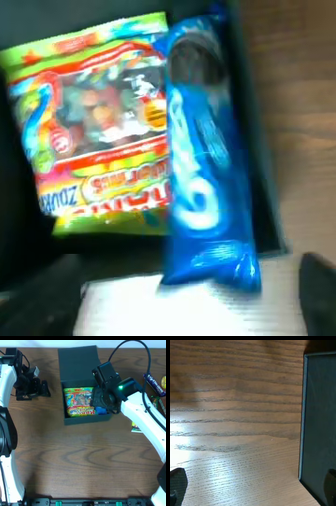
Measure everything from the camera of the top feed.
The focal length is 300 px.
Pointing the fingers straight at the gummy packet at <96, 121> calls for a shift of 6.8 cm to the left and 0.8 cm up.
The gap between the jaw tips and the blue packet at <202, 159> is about 8.8 cm.
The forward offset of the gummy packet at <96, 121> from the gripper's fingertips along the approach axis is 14.8 cm.
